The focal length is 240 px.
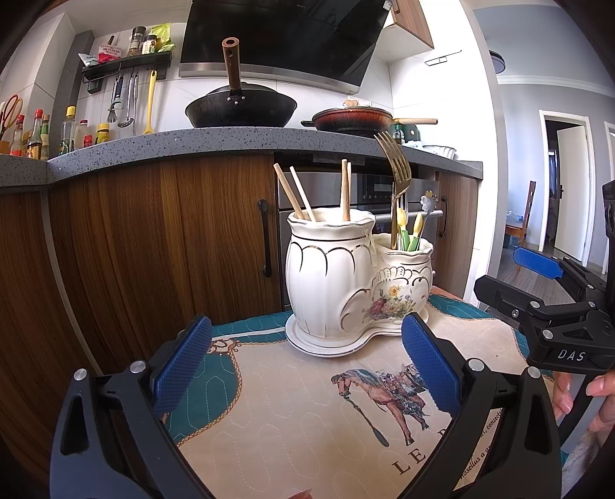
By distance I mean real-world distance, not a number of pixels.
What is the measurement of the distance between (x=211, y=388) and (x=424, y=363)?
0.198m

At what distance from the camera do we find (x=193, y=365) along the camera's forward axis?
0.268 ft

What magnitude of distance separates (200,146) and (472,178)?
1094 millimetres

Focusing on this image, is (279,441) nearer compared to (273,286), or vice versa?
(279,441)

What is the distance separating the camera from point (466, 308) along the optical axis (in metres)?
0.305

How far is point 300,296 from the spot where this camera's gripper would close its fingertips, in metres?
0.088

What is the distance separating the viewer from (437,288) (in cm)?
38.1

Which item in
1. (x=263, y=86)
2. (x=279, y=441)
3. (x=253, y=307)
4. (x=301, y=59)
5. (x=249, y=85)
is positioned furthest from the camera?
(x=301, y=59)

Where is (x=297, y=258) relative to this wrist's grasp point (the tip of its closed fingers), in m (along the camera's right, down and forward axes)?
(-0.006, -0.028, 0.084)

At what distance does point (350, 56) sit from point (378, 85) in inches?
15.39

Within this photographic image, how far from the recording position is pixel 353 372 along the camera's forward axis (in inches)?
8.59

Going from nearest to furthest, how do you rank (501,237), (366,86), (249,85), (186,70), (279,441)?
(279,441) < (249,85) < (186,70) < (501,237) < (366,86)

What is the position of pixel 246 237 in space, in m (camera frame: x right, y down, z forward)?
(-0.110, -0.028, 0.441)

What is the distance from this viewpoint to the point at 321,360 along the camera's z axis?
23.9cm

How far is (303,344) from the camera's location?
0.238 m

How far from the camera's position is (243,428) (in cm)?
15.2

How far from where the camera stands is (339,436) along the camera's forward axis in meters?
0.146

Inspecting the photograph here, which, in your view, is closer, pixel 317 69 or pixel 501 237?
pixel 317 69

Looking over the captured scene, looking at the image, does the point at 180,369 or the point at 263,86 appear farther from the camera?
the point at 263,86

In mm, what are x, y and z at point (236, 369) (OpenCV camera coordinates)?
(-71, 124, 219)

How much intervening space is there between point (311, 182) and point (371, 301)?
1.070 feet

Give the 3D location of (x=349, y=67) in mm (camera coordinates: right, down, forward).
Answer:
(222, -921, 901)

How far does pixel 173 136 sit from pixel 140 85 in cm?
70.3

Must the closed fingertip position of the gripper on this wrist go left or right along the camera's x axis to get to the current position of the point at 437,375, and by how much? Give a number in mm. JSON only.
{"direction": "right", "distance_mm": 49}

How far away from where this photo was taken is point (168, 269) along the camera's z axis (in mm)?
380

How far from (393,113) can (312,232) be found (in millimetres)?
1467

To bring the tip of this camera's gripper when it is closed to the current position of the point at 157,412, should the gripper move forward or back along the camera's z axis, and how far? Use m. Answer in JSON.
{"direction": "back", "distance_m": 0.081}
